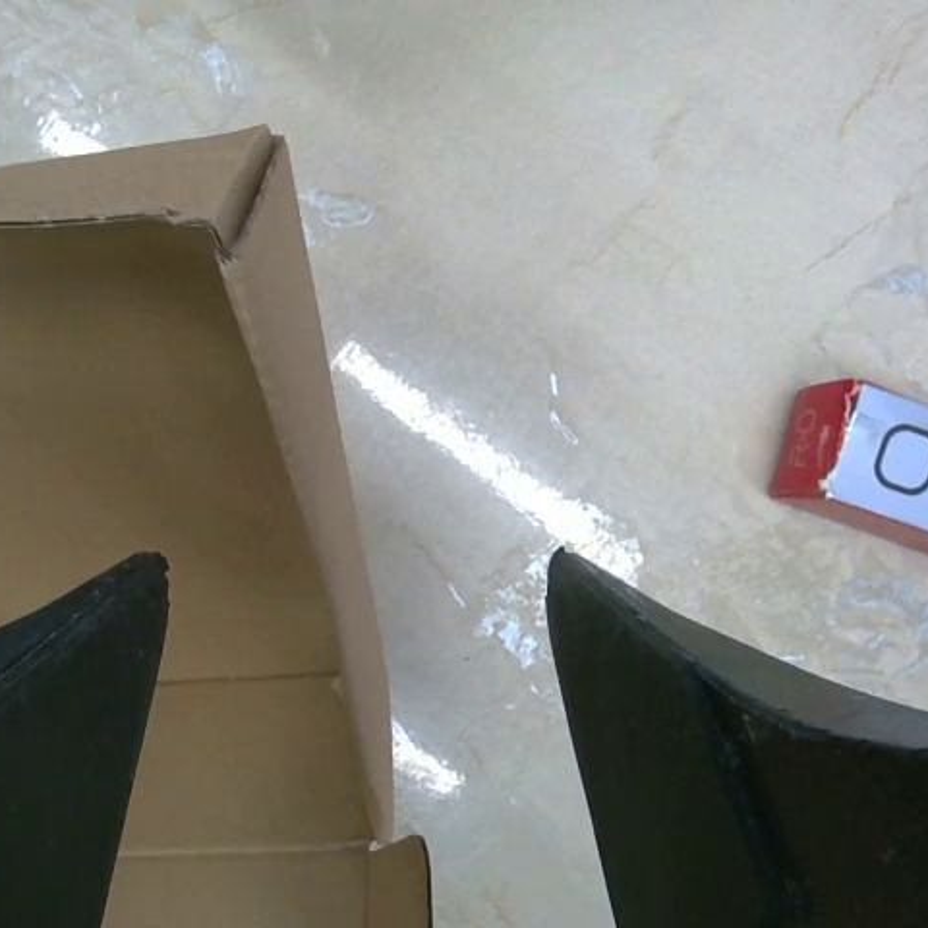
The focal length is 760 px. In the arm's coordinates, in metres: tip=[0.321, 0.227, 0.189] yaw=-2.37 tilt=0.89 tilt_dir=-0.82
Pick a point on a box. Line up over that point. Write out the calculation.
Box: at (872, 459)
Where the gripper would land: (345, 522)
Gap right in the picture ≈ 0.200 m
Gap up in the picture ≈ 0.027 m
Picture right, in the arm's axes = (cos(yaw), sin(yaw)) = (cos(-2.37), sin(-2.37)) = (-0.717, -0.697)
Picture up, in the arm's axes = (-sin(yaw), cos(yaw)) = (0.697, -0.717)
Move = gap right * picture right + gap up * picture up = 0.200 * (-0.717, -0.697) + 0.027 * (0.697, -0.717) = (-0.125, -0.159) m
Goal = tip + move = (0.321, 0.227) + (-0.125, -0.159) = (0.196, 0.068) m
Length of the move = sqrt((-0.125)^2 + (-0.159)^2) = 0.202 m
Lined up to begin with (within 0.02 m)? 0.202 >= 0.02, so no
